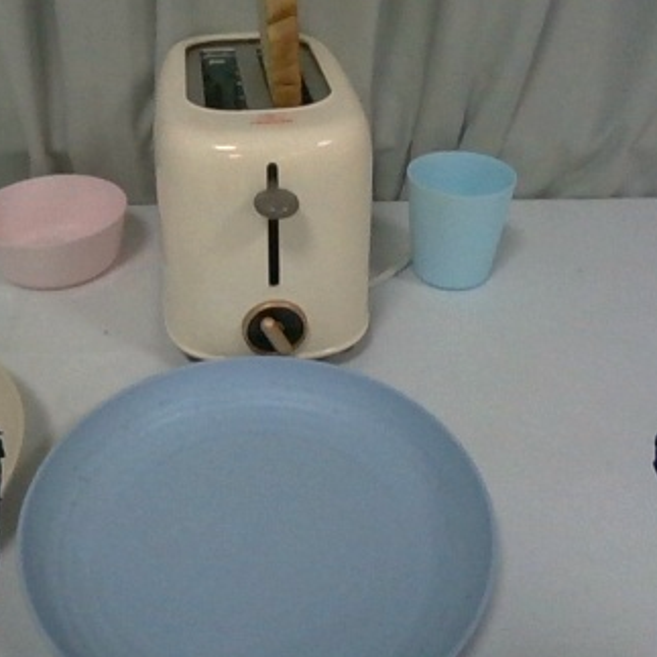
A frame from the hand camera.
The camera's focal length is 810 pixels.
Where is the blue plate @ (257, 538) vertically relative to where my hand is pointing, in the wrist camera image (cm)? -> Down 26.0cm
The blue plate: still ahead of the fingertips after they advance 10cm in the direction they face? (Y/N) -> Y
